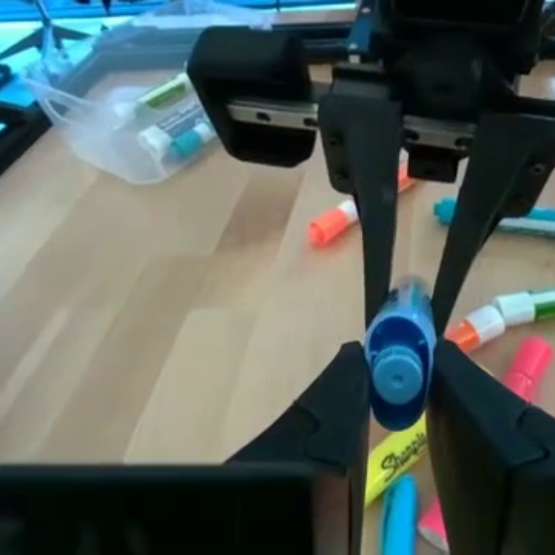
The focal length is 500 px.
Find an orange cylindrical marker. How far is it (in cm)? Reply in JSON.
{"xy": [338, 218], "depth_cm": 35.1}
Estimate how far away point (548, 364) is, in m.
0.265
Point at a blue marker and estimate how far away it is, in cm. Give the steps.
Pixel: (400, 341)
Opposite edges: (364, 349), (432, 359)
Size in the image = √((432 − 364)² + (359 − 349)²) = 69 px
Physical size ≈ 1.4 cm
Distance = focal length × physical size ÷ size in the image = 500 × 1.4 ÷ 69 = 10.1 cm
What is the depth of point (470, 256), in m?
0.168
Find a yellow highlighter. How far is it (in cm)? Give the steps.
Pixel: (396, 454)
Opposite edges: (380, 443), (405, 471)
Size in the image = √((405 − 380)² + (471 − 443)²) = 38 px
Physical size ≈ 1.7 cm
Distance = focal length × physical size ÷ size in the image = 500 × 1.7 ÷ 38 = 22.4 cm
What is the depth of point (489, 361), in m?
0.280
